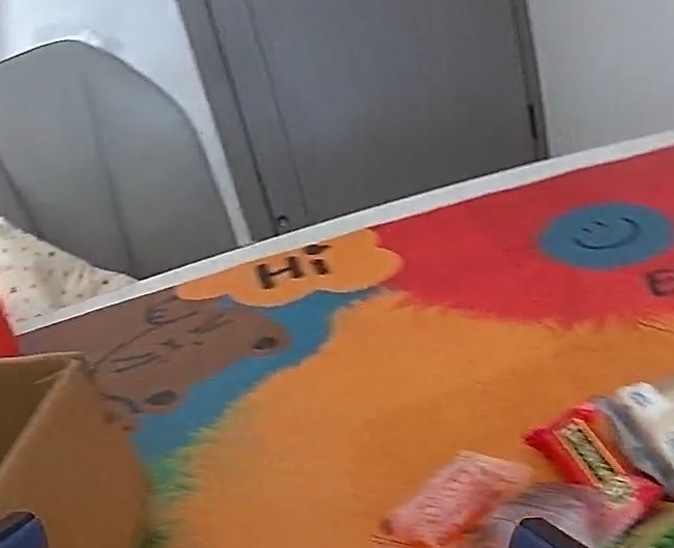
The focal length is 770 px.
pixel (670,359)/pixel (472,37) closer to camera: pixel (670,359)
3D dist pixel (385,351) to pixel (472,37) (m): 1.705
pixel (670,359) distance from pixel (393,275) (m): 0.199
pixel (385,351) distance from lens (m): 0.436
